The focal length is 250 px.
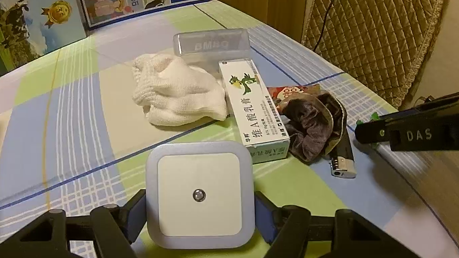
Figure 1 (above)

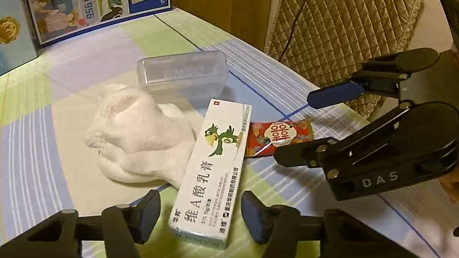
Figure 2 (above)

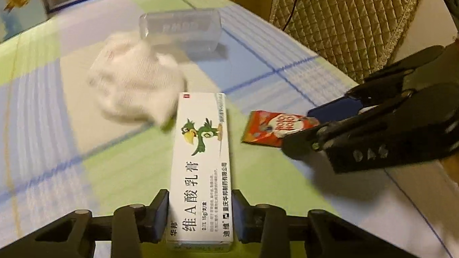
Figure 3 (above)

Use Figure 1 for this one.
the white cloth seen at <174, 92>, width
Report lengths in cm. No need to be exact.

The white cloth seen at <174, 92>: about 9 centimetres.

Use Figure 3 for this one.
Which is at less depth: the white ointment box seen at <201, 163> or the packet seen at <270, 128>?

Pretty sure it's the white ointment box.

